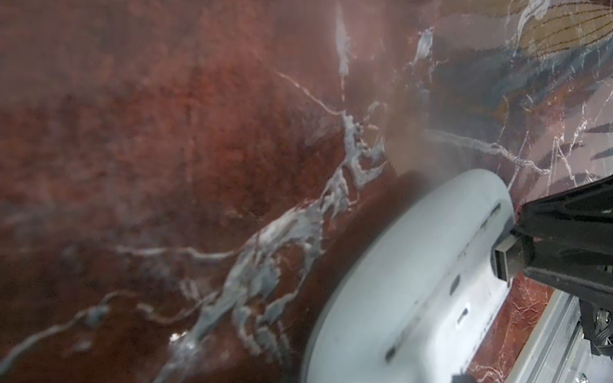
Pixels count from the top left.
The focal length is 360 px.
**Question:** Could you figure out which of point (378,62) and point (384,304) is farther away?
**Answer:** point (378,62)

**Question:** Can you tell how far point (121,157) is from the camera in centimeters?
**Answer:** 7.8

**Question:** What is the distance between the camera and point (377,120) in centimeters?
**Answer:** 12.0

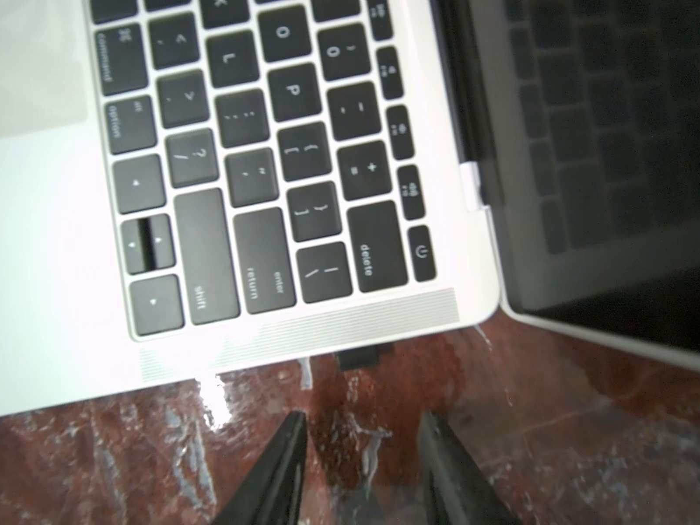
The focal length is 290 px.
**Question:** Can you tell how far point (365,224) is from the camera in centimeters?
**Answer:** 9.6

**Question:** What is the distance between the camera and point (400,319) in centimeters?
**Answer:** 9.5

